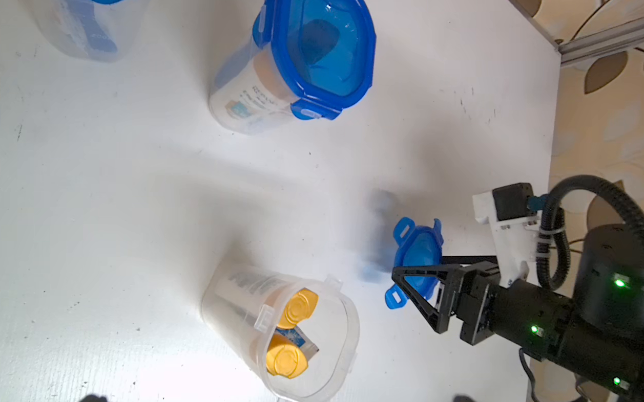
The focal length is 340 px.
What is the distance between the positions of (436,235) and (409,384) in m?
0.213

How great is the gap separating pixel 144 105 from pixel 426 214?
0.395 m

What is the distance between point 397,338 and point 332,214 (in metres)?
0.199

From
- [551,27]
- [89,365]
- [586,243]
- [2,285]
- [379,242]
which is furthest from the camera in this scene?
[551,27]

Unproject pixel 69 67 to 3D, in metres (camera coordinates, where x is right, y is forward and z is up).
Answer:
(-0.201, 0.254, 0.100)

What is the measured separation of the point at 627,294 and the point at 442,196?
0.934 feet

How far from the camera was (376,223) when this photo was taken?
1.505 feet

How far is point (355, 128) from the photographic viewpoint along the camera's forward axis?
0.440 metres

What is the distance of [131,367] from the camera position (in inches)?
10.72

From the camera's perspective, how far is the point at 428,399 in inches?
20.36

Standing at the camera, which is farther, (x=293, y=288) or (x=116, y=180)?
(x=116, y=180)

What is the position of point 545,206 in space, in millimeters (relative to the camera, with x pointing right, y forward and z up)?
(198, 339, -7)

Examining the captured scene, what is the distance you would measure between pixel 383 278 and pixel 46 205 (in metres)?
0.381

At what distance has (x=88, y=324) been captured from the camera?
9.98 inches

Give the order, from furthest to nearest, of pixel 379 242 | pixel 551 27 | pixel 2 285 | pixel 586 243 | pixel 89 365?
1. pixel 551 27
2. pixel 379 242
3. pixel 586 243
4. pixel 89 365
5. pixel 2 285

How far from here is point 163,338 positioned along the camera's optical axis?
29.0cm

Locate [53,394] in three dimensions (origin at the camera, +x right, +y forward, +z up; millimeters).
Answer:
(-211, 237, -143)

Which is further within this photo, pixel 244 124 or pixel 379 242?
pixel 379 242

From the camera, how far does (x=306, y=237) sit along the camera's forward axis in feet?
1.280

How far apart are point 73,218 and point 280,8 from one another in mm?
215

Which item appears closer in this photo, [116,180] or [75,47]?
[75,47]

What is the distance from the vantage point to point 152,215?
0.946 feet

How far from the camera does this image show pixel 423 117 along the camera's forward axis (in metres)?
0.523
